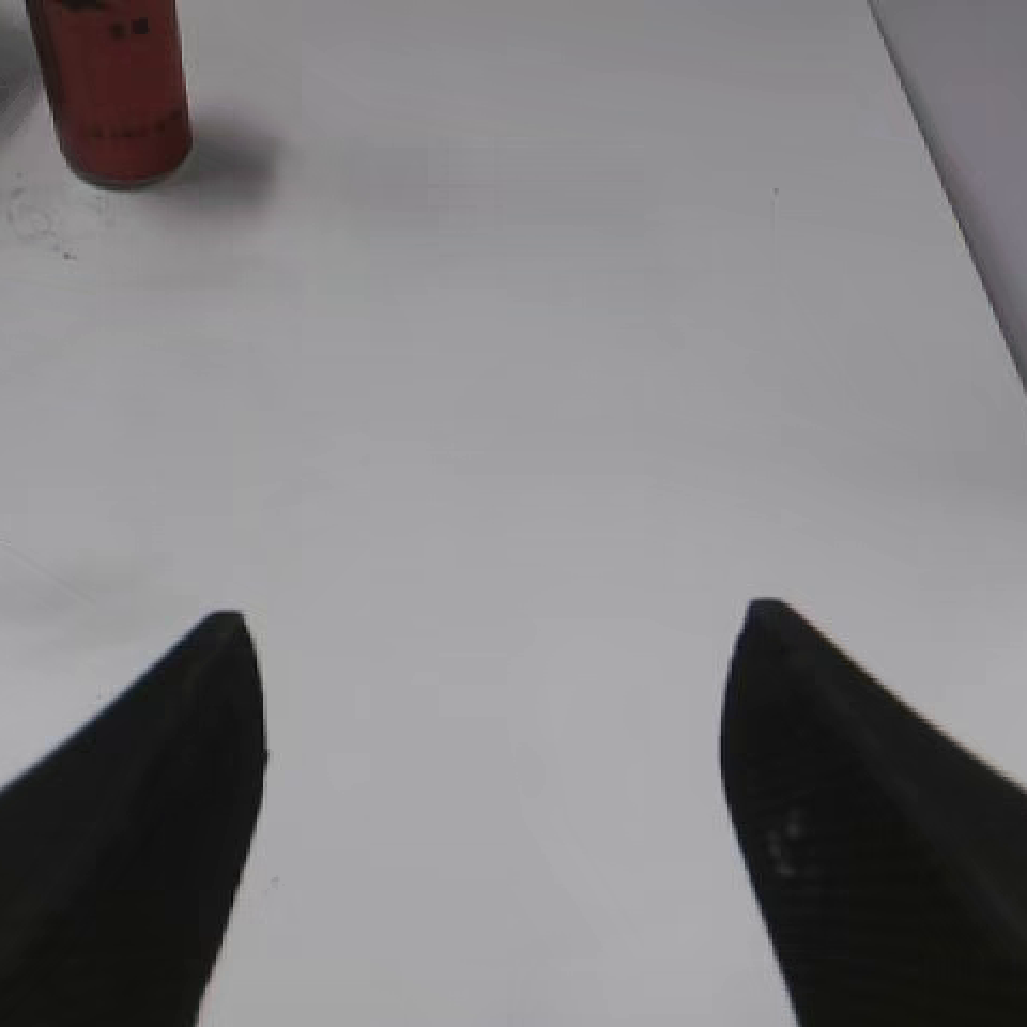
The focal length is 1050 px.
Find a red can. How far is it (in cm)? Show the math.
Location: (110, 54)
Edges: (49, 97), (183, 81)
Apparent size = √((183 − 49)² + (97 − 81)²) = 135 px
Actual size ≈ 5.0 cm
Distance from the camera = focal length × actual size / apparent size = 1050 × 5.0 / 135 = 38.9 cm
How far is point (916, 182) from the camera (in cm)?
51.3
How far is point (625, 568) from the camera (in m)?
0.363
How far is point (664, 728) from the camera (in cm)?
33.0
